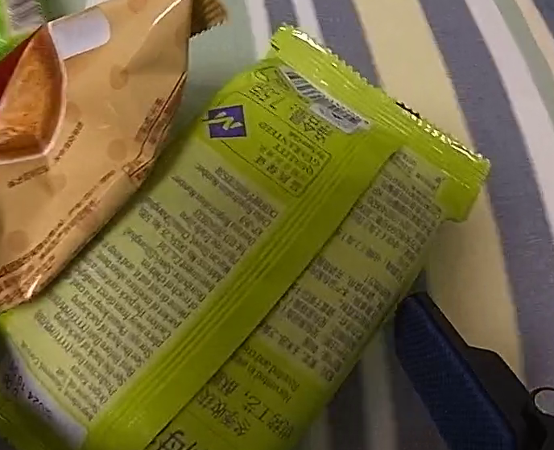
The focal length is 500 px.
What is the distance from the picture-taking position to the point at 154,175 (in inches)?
4.34

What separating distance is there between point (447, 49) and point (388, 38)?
2.6 centimetres

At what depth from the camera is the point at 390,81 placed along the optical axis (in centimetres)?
17.5

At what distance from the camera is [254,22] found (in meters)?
0.176

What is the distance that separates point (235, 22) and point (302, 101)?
0.224 feet

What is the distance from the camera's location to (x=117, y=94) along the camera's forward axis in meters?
0.095

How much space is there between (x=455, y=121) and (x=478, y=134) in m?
0.011

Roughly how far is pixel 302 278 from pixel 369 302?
1.7cm

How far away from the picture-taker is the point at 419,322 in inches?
4.28

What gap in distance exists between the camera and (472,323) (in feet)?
0.495

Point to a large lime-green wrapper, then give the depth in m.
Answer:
[235, 295], 0.104 m

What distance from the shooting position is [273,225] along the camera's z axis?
0.364 feet

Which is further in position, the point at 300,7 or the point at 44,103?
the point at 300,7

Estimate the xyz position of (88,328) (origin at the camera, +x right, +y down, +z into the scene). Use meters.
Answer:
(-0.039, 0.023, 0.098)

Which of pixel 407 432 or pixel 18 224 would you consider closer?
pixel 18 224

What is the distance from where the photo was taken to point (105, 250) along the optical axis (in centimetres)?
10.3

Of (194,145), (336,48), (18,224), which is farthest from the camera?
(336,48)

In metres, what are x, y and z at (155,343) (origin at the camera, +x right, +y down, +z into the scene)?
(-0.024, 0.025, 0.099)
